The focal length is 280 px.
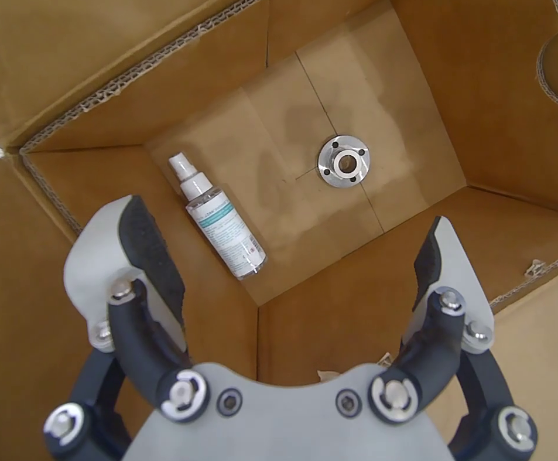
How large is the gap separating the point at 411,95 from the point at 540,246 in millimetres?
186

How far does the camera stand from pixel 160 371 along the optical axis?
0.070 metres

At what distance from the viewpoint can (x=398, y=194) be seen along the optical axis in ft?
1.026

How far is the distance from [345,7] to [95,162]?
22.3cm

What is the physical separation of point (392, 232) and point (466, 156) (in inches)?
4.49

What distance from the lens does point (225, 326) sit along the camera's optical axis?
252mm

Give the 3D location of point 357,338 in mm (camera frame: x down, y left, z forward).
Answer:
(86, -63, 229)

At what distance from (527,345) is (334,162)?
21.0cm

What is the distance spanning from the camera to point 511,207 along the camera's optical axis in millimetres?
243

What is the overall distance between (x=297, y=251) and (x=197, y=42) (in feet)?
0.776

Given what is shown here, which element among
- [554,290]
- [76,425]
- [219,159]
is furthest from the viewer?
[219,159]

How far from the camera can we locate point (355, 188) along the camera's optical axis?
309mm

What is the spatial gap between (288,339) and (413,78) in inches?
11.61

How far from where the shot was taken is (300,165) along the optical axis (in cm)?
29.6

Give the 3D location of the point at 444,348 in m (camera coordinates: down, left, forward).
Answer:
(0.031, -0.043, 0.072)

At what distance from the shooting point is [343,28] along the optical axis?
255 mm

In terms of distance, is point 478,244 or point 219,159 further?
point 219,159

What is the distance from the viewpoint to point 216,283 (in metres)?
0.273

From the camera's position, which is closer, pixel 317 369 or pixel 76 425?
pixel 76 425

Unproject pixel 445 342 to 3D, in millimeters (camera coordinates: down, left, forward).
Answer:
(30, -44, 73)

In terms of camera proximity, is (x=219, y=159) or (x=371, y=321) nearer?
(x=371, y=321)

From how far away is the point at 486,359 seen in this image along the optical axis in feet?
0.259

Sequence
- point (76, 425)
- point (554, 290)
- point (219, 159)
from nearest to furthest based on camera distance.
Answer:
point (76, 425), point (554, 290), point (219, 159)
